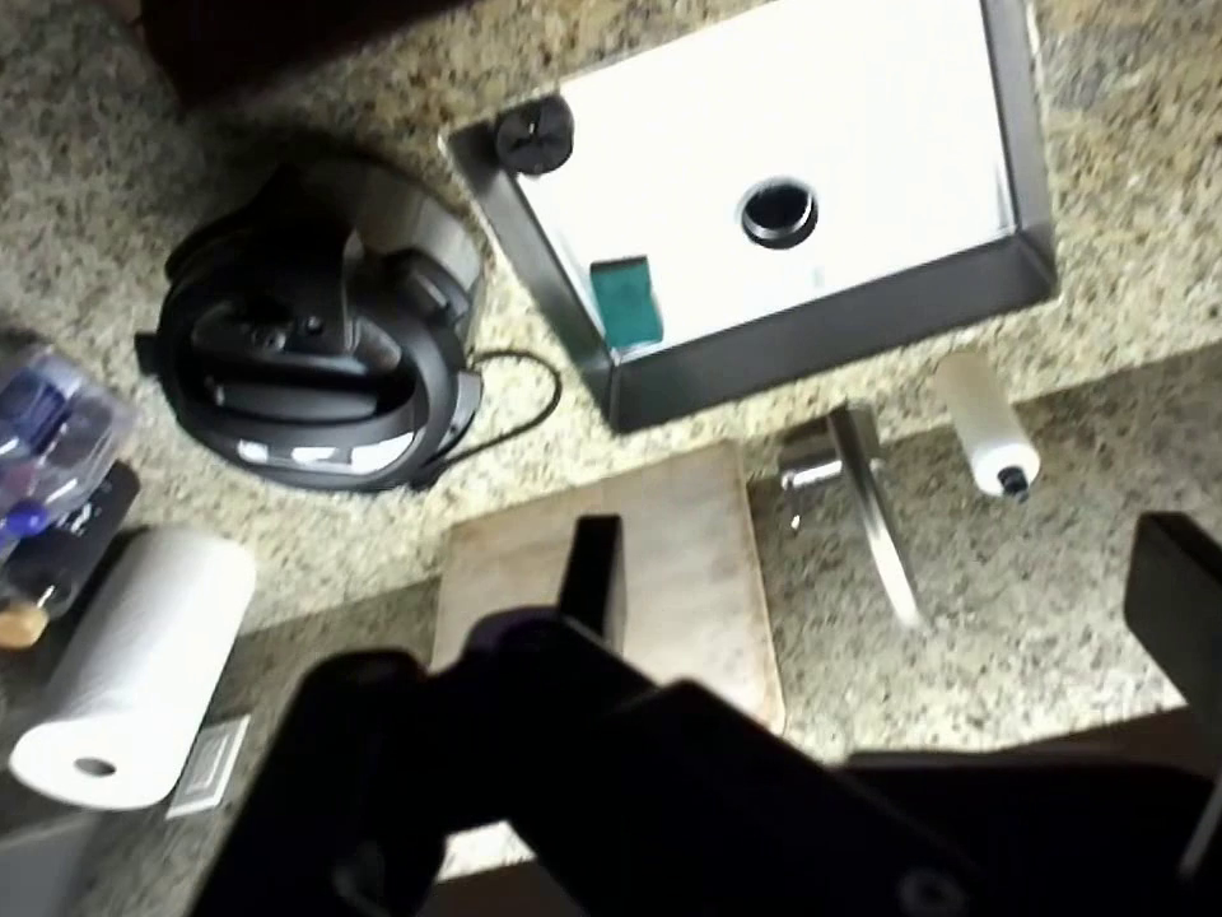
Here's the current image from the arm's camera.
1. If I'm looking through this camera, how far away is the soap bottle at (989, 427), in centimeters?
around 97.2 centimeters
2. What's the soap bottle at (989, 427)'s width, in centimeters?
around 6.7 centimeters
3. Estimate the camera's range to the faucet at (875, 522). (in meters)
around 0.758 meters
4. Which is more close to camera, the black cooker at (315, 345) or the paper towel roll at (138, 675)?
the black cooker
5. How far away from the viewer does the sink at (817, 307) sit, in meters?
around 1.161 meters
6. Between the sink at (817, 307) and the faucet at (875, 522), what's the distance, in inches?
around 18.5 inches
